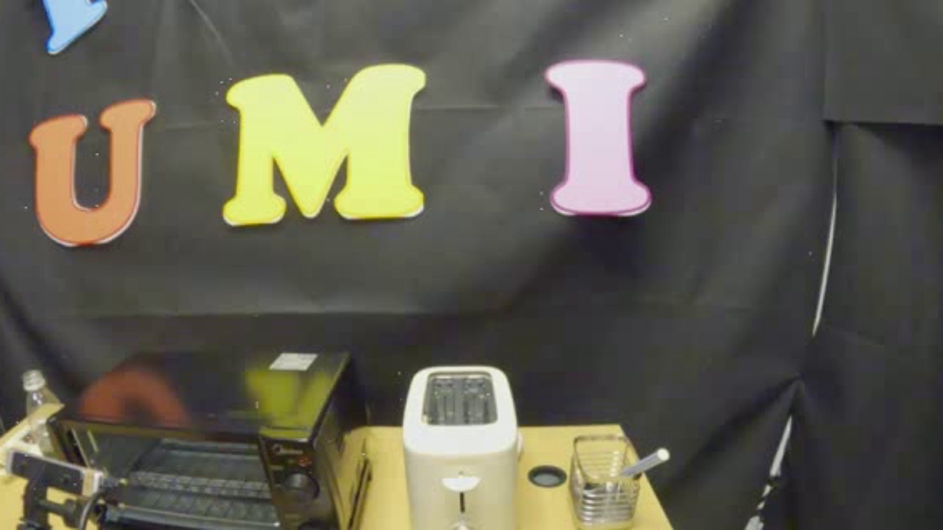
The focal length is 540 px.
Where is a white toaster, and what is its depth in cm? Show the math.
Location: (459, 409)
Opposite edges: (405, 457), (518, 457)
Size in the image = 518 − 405 = 113 px
Actual size ≈ 12.0 cm
Distance = focal length × actual size ÷ size in the image = 540 × 12.0 ÷ 113 = 57.3 cm
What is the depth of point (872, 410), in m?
0.756
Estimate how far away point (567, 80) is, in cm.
79.2
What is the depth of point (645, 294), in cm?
91.1
